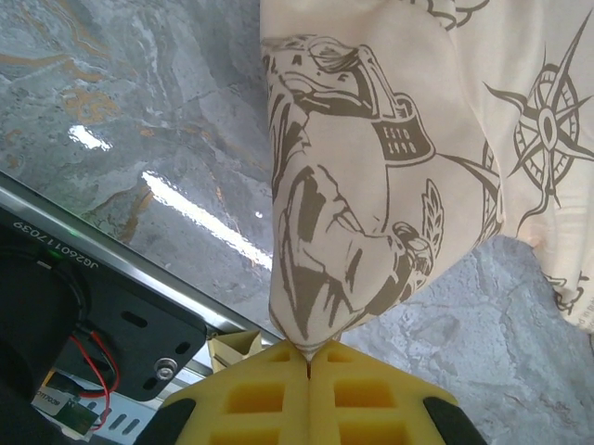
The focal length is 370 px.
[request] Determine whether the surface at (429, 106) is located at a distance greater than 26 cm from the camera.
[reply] no
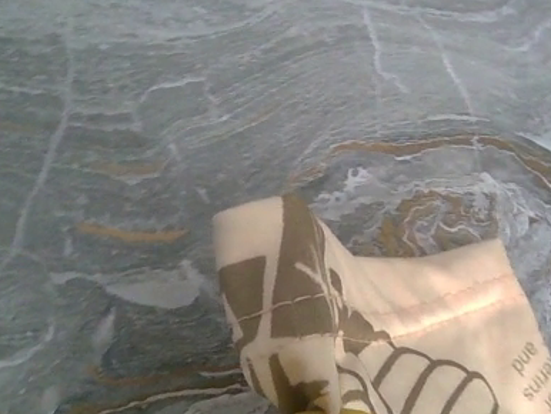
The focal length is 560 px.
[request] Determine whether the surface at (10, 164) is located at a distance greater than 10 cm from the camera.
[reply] yes
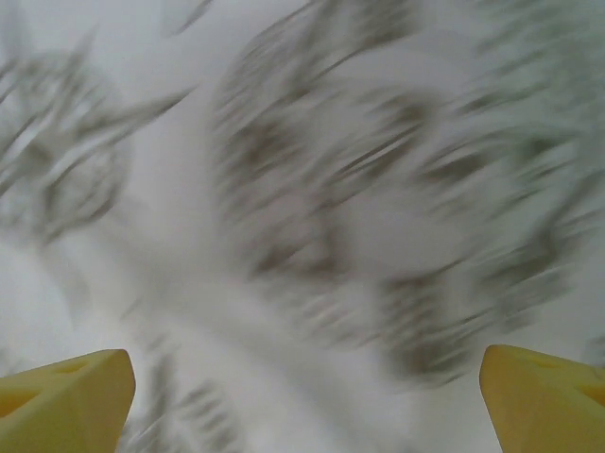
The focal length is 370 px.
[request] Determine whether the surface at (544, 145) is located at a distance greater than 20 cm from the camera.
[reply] no
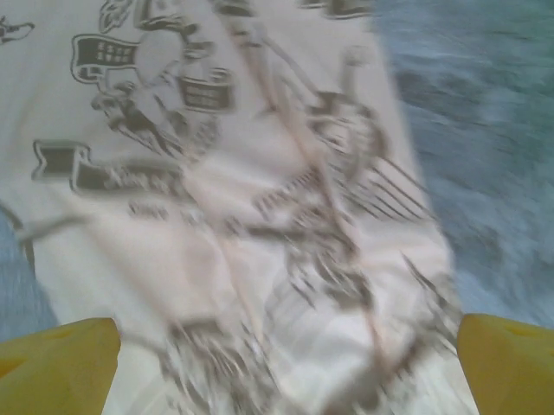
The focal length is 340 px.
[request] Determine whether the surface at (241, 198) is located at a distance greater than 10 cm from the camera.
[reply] yes
